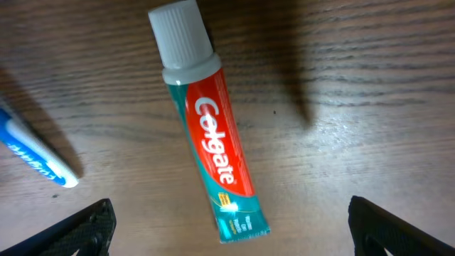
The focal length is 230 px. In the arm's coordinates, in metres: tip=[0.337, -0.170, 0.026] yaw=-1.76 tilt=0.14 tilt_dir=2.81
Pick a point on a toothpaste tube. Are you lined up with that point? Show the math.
Toothpaste tube: at (210, 135)
Where the gripper would land: (225, 183)
Offset right in the picture ~ -0.006 m
Offset up in the picture ~ 0.029 m
Picture right, in the arm's axes = (cos(yaw), sin(yaw)) = (cos(-1.76), sin(-1.76)) = (-0.188, -0.982)
Picture up, in the arm's axes = (-sin(yaw), cos(yaw)) = (0.982, -0.188)
Move = offset right * picture right + offset up * picture up = -0.006 * (-0.188, -0.982) + 0.029 * (0.982, -0.188) = (0.030, 0.000) m
Target = tip + move = (0.337, -0.170) + (0.030, 0.000) = (0.367, -0.170) m
Length of the move = sqrt(0.030**2 + 0.000**2) = 0.030 m
Lined up (within 0.02 m)? 0.030 >= 0.02, so no
